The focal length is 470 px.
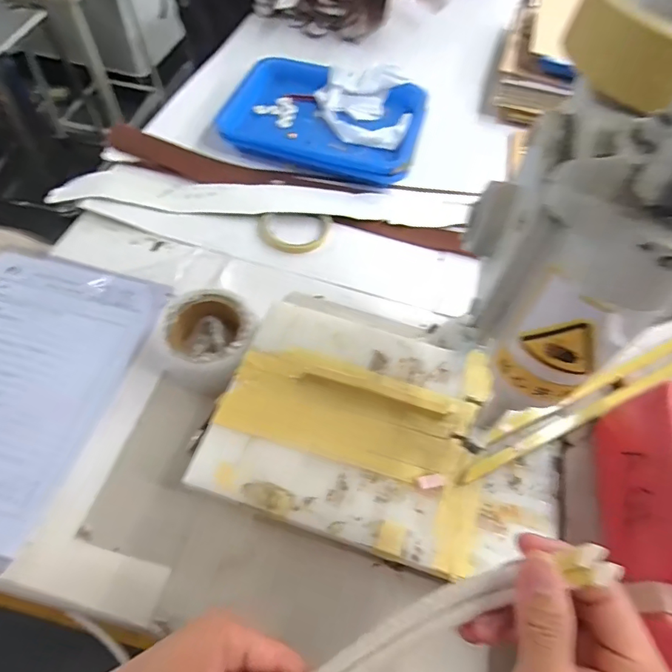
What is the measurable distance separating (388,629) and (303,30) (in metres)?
0.940

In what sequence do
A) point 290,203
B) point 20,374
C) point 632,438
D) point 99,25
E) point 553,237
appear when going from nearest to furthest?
1. point 553,237
2. point 632,438
3. point 20,374
4. point 290,203
5. point 99,25

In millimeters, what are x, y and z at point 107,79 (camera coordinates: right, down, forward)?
(-689, -775, 1419)

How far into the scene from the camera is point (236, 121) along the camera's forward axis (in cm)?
66.8

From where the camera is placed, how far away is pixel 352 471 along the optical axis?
39.3 centimetres

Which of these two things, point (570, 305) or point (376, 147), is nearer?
point (570, 305)

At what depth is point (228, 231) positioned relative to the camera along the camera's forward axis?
59.8cm

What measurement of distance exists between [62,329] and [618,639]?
0.538 m

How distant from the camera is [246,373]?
16.91 inches

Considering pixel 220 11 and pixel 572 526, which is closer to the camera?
pixel 572 526

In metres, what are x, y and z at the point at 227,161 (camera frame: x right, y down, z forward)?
(-0.155, -0.250, 0.671)

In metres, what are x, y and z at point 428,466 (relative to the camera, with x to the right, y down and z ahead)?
(0.079, 0.111, 0.403)

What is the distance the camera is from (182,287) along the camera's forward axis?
539 mm

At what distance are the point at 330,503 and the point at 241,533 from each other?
9.3 cm

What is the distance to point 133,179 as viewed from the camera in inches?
24.35

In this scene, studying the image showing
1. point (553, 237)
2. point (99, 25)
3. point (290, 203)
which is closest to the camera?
point (553, 237)

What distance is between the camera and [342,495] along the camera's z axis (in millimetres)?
382

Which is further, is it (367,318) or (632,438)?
(367,318)

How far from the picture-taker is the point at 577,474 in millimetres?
400

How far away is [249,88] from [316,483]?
0.612 m

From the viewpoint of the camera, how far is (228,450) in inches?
15.46

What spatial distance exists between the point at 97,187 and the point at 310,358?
1.272 ft

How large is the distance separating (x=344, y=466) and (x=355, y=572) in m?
0.089
